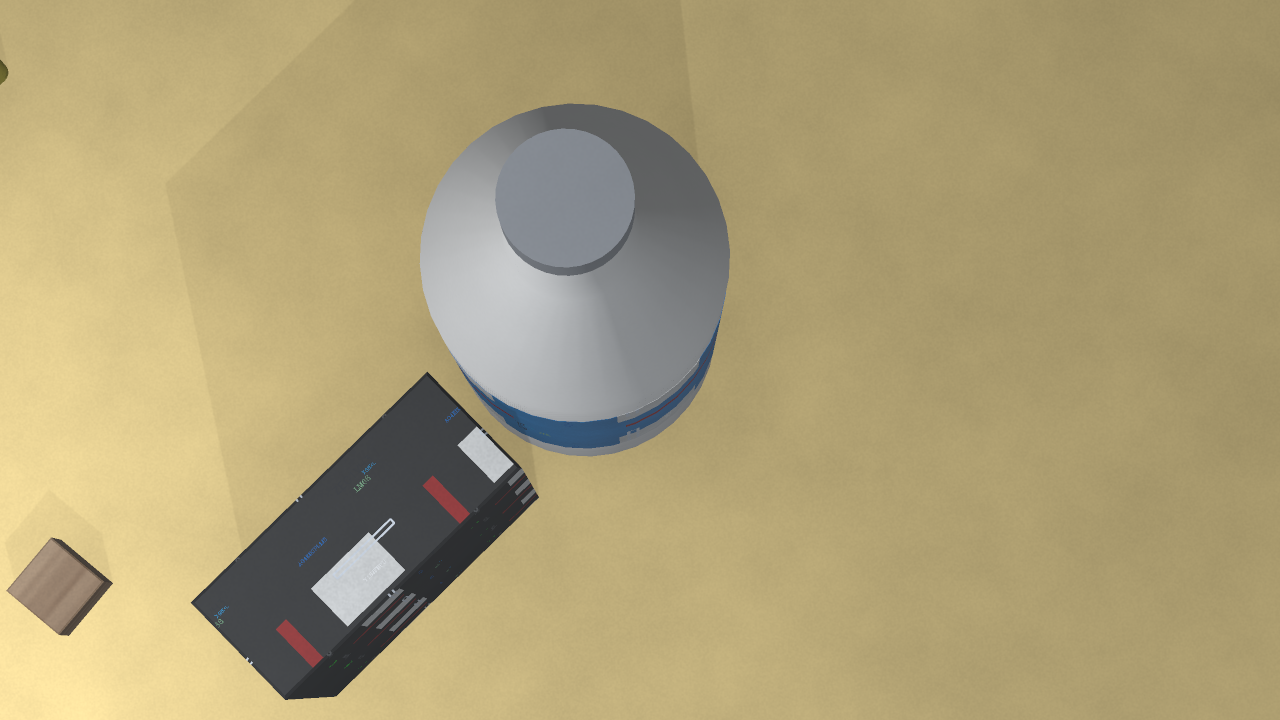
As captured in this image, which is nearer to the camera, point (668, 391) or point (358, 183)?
point (668, 391)

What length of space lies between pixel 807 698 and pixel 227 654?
0.556 feet

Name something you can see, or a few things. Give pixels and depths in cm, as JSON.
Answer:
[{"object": "bottle", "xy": [577, 276], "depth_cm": 83.4}]

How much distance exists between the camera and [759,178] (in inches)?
43.83

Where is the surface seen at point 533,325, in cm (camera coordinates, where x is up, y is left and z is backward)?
(0.8, 2.5, -88.6)

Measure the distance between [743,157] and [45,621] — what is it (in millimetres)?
244

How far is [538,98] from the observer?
1.115 m

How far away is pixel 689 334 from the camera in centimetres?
91.4

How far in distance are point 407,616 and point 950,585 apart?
161mm

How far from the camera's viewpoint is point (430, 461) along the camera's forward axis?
37.33 inches

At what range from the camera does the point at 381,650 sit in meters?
1.095

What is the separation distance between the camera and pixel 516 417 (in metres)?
0.996

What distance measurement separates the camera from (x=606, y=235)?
2.654 feet

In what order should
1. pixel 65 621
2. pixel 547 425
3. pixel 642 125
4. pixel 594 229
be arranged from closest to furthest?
pixel 594 229 → pixel 642 125 → pixel 547 425 → pixel 65 621

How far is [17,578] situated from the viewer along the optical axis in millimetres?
1084

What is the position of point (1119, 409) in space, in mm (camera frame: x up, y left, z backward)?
(-15, -141, -1108)

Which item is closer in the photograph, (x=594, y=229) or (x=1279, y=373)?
(x=594, y=229)

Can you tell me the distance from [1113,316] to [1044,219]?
0.115 ft
